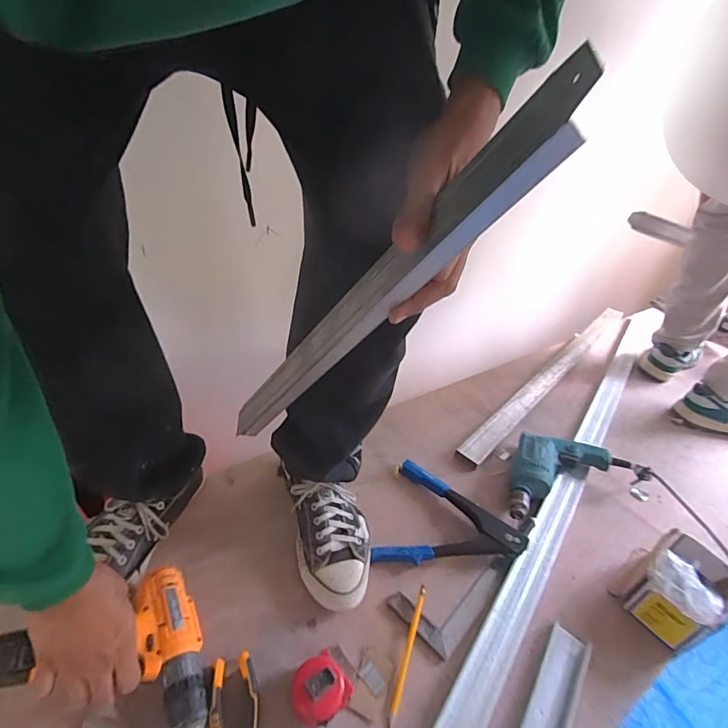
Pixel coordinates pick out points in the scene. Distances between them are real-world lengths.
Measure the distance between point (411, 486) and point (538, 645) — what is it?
30.6cm

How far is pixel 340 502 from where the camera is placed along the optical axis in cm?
69.8

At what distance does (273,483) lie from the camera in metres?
0.771

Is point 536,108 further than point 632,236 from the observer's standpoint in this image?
No

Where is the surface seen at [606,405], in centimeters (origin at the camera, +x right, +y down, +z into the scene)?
(56.2, 9.6, 103.7)

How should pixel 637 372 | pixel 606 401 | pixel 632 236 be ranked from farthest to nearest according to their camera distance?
pixel 632 236 > pixel 637 372 > pixel 606 401

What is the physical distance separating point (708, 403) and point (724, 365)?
0.102 meters

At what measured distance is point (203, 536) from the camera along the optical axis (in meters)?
0.685

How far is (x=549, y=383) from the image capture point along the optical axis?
3.566 ft

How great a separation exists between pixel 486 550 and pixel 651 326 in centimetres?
122.6

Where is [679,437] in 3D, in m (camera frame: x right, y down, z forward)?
(0.715, 0.167, 1.012)

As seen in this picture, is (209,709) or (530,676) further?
(530,676)

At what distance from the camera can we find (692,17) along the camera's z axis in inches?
46.30

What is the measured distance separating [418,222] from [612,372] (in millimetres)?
1045

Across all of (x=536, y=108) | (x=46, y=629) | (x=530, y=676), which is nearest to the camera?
(x=536, y=108)

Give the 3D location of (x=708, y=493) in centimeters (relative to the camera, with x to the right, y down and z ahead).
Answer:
(68.3, 25.7, 88.6)

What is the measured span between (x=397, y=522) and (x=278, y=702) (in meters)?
0.315

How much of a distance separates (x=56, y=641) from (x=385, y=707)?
14.59 inches

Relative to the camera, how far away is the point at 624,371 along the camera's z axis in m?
1.190

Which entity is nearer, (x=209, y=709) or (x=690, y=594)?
(x=209, y=709)

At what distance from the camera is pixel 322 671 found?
0.530 m

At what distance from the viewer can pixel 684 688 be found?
1169mm

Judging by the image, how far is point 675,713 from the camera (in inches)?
44.92
